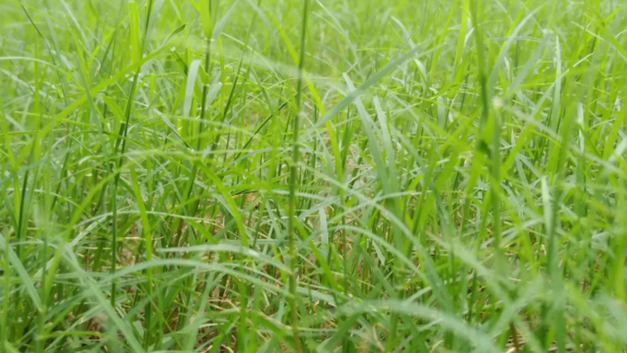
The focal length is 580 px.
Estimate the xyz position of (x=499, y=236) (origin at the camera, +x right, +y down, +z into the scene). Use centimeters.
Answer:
(18, 6, 57)

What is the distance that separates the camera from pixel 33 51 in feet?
6.28

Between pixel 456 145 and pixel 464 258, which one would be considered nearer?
pixel 464 258

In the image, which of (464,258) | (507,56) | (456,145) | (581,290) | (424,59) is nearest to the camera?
(464,258)

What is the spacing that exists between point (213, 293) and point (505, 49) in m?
0.57

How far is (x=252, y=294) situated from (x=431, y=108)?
53 centimetres

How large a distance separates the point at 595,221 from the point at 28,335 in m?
0.78

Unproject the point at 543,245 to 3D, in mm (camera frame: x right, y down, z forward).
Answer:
(331, 100, 834)

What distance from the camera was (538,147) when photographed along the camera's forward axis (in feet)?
3.22

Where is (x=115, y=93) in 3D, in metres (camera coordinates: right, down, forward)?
(-0.40, -0.17, 1.19)

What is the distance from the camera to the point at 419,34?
1663mm

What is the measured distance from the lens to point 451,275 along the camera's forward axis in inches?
28.1

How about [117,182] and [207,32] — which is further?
[117,182]

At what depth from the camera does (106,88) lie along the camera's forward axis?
97 centimetres

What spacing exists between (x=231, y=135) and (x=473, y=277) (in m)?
0.69

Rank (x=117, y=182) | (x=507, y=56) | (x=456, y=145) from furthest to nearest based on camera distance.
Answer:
(x=507, y=56), (x=117, y=182), (x=456, y=145)

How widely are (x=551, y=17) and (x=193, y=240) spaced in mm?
940

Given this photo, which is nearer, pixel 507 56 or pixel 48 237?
pixel 48 237

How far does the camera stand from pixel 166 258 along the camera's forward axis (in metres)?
0.89

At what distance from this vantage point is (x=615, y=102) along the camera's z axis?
3.84ft

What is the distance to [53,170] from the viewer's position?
1121mm

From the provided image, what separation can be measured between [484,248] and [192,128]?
0.51 m

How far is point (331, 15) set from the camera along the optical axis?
3.95 ft
